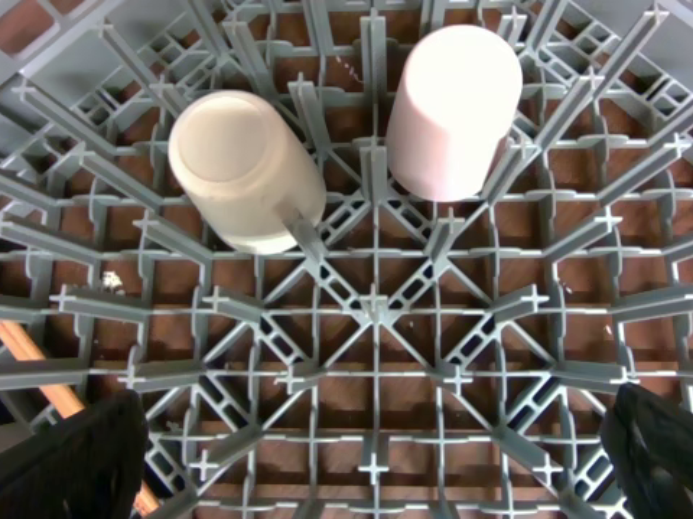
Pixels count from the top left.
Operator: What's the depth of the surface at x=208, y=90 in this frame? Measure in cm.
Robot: 33.7 cm
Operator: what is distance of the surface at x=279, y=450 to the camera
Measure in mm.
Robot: 292 mm
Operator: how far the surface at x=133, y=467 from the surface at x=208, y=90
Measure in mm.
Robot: 298 mm
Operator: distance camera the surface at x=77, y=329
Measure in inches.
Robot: 12.0 in
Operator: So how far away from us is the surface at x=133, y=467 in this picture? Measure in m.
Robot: 0.093 m
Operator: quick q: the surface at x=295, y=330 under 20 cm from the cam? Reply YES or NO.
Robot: NO
